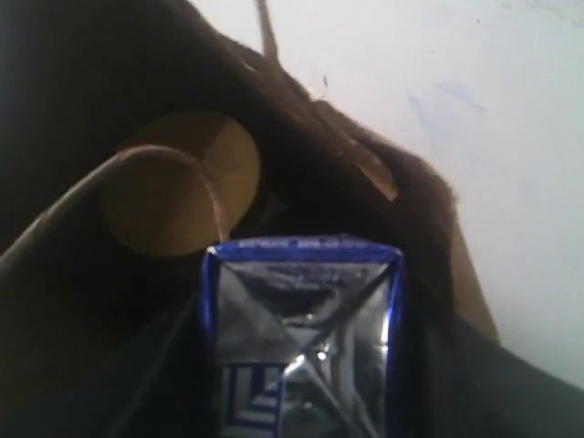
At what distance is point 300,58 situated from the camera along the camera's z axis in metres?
0.502

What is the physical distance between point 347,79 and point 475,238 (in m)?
0.211

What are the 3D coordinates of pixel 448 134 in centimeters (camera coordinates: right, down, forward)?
(15.1, -6.2, 43.1)

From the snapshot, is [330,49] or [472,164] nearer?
[472,164]

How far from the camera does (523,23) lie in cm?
48.0

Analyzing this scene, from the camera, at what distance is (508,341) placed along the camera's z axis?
34.2 centimetres

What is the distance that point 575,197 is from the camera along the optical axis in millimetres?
385

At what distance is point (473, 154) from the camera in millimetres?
418

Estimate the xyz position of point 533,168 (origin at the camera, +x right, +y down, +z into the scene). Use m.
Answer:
(0.216, -0.028, 0.403)

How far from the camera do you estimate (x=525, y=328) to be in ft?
1.127

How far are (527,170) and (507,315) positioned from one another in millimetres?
134

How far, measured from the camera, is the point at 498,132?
425 millimetres

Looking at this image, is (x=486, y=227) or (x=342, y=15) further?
(x=342, y=15)

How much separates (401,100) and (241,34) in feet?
0.685

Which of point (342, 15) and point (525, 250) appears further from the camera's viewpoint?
point (342, 15)

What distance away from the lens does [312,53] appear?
503 mm

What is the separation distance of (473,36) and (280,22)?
215 millimetres

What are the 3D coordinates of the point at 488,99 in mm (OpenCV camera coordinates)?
(194, -97, 443)

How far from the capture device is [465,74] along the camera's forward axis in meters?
0.461

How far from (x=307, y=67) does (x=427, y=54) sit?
128 mm

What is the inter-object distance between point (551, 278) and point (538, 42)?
253 mm
